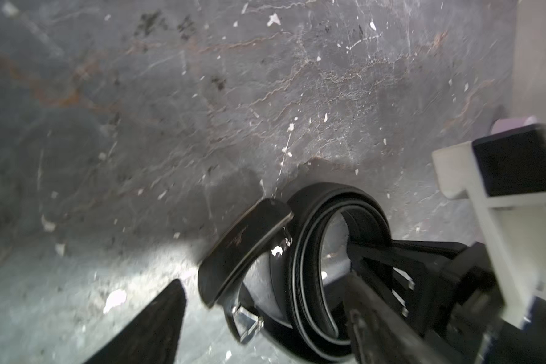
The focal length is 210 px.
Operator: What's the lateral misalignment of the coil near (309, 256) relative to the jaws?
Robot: Right by 0.030 meters
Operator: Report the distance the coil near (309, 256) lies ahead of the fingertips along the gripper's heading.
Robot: 0.041 meters
